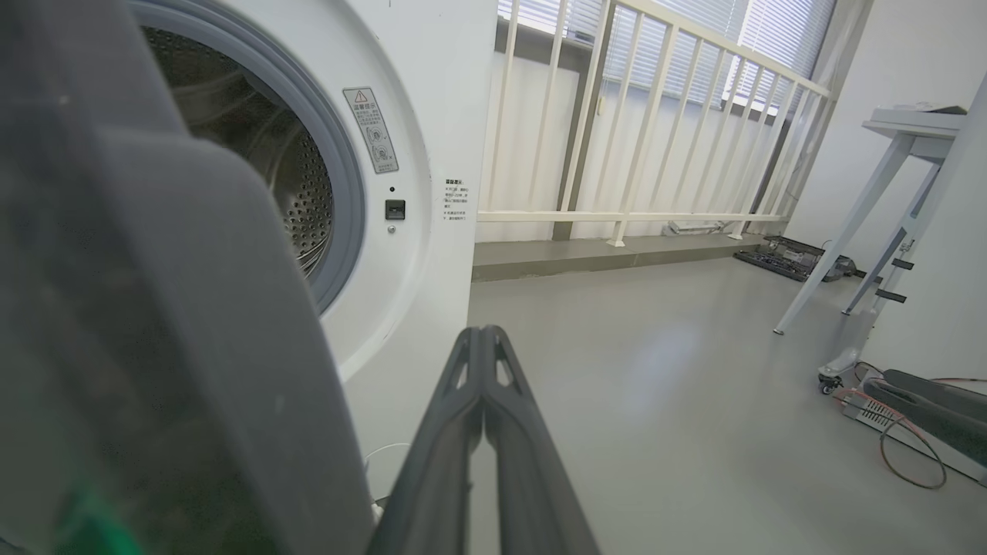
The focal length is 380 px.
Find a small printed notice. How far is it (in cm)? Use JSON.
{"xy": [457, 191], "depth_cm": 41.2}
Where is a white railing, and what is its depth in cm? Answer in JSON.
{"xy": [721, 195], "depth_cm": 206.9}
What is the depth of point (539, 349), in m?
1.023
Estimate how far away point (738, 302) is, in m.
1.509
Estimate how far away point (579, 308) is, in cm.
129.0
